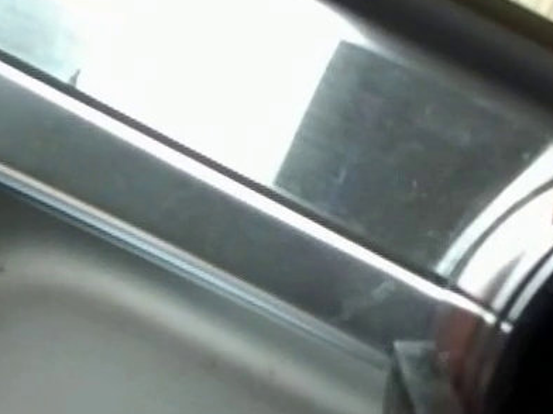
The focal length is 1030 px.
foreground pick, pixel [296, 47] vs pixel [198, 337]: pixel [296, 47]
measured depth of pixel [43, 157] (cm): 26.2
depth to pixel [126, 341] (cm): 40.1
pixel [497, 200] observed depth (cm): 25.1
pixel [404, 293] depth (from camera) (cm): 25.0
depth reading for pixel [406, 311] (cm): 24.9
